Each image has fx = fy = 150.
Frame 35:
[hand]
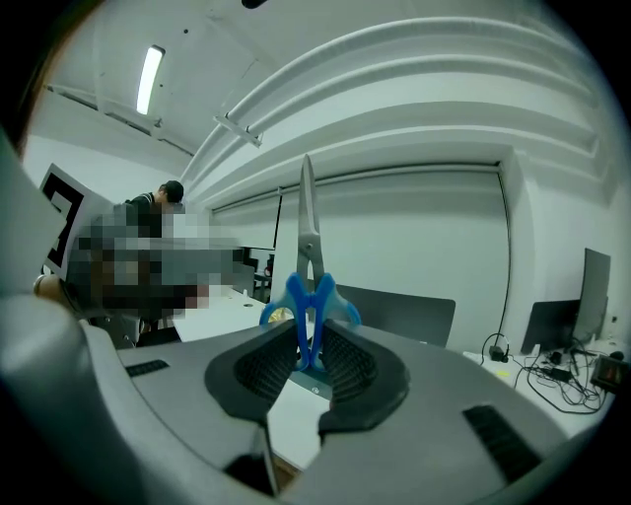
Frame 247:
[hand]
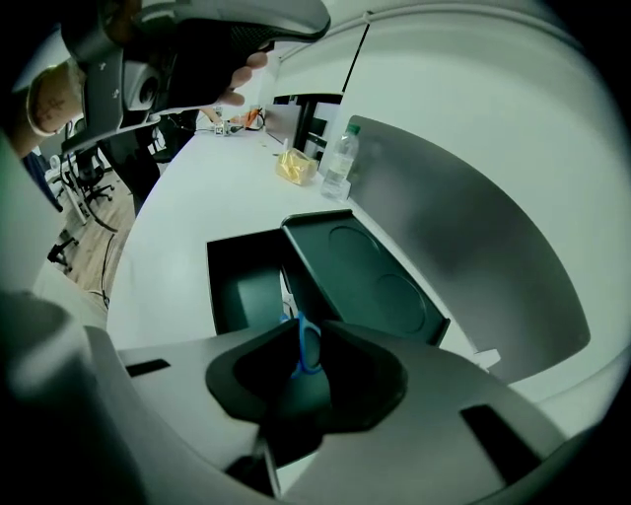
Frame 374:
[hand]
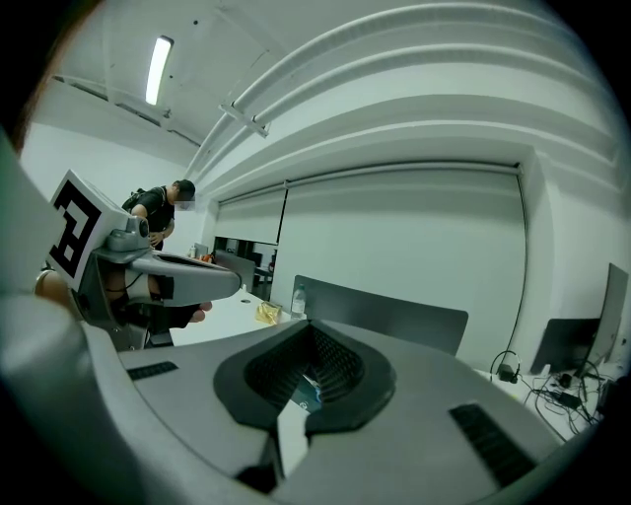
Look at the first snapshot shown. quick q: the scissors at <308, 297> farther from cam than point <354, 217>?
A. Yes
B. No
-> B
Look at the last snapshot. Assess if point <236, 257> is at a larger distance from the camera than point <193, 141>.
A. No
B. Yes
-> A
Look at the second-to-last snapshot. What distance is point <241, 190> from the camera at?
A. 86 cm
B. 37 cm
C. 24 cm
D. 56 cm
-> B
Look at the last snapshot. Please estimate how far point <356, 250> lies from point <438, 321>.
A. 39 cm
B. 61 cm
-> B
